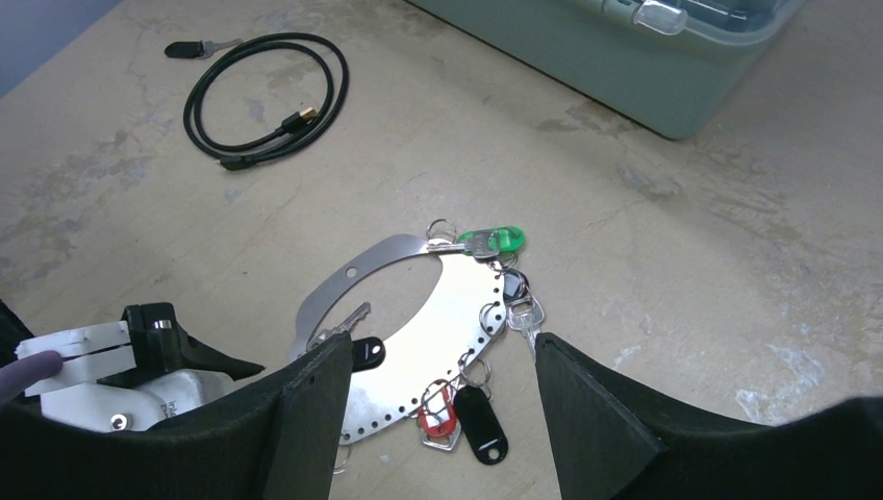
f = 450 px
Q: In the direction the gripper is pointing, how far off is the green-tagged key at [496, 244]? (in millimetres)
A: 148
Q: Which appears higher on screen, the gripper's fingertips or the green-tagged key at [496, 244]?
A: The green-tagged key at [496, 244]
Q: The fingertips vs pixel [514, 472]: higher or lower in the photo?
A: Higher
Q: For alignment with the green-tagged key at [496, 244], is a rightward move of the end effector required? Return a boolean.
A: True
